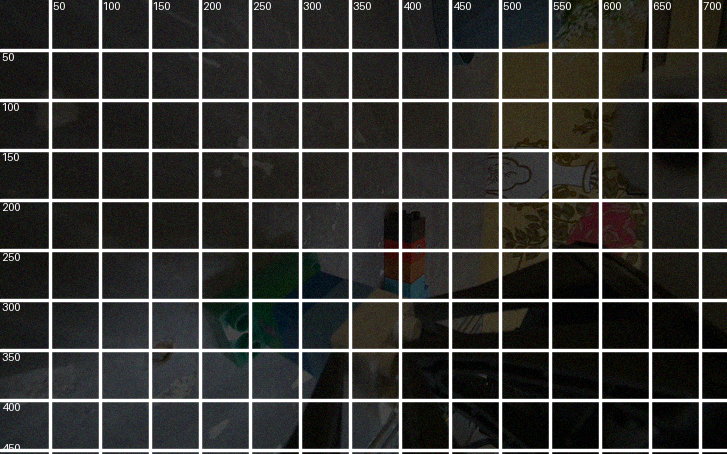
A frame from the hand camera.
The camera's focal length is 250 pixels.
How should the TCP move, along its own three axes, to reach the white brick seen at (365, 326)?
0.000 metres right, 0.008 metres up and 0.010 metres forward
